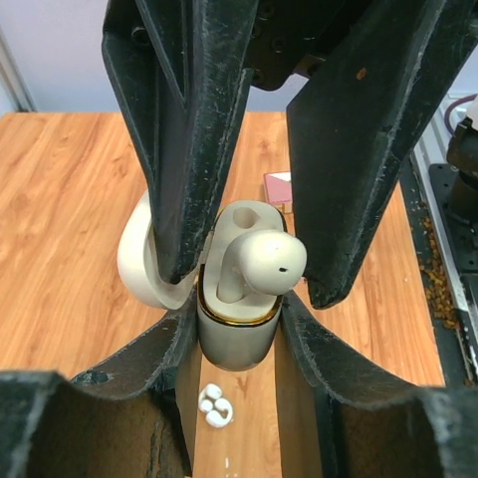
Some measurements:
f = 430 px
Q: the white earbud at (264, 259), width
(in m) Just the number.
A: 0.014
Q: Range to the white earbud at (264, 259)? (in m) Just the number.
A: 0.092
